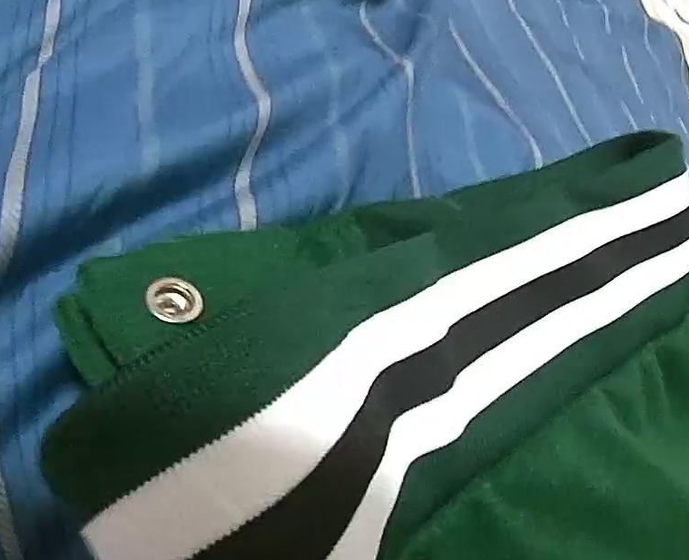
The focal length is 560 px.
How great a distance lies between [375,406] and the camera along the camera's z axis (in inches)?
4.06

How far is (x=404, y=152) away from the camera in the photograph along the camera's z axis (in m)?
0.185

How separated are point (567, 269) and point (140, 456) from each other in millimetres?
124

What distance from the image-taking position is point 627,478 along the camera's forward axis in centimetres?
14.4

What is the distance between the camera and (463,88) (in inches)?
8.76

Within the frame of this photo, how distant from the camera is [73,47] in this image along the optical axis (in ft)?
0.460

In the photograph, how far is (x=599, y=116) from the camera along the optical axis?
0.283 m

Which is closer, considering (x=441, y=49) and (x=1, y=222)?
(x=1, y=222)

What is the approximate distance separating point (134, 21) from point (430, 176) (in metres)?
0.107

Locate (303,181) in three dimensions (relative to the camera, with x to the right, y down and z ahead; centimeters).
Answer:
(-1.1, -2.8, 15.6)

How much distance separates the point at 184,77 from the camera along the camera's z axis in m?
0.151

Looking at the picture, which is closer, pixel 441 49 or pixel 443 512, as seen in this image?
pixel 443 512

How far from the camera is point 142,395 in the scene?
0.068 metres

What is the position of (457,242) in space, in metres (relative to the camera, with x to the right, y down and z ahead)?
(0.028, -0.010, 0.139)

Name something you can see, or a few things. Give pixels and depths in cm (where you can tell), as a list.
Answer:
- white-and-black striped ribbed hem [371,432]: 9.9 cm
- metal snap [172,298]
- dark green jacket [607,541]: 13.2 cm

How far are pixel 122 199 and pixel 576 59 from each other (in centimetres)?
28.5

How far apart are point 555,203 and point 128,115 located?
4.70 inches
